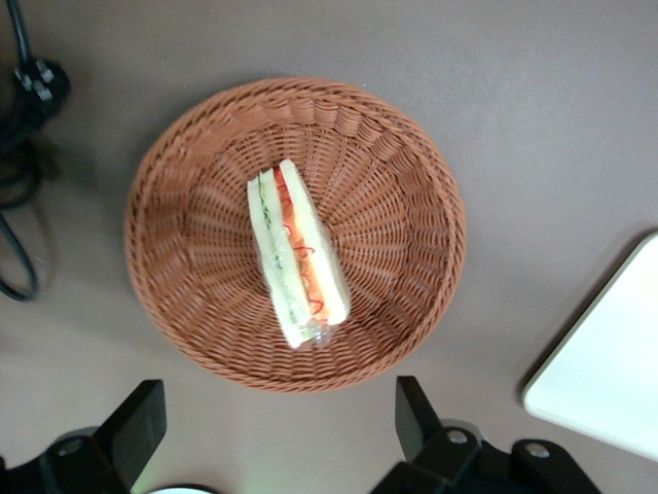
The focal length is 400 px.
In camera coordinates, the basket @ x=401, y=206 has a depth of 37.8 cm.
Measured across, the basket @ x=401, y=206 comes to 28.6 cm.
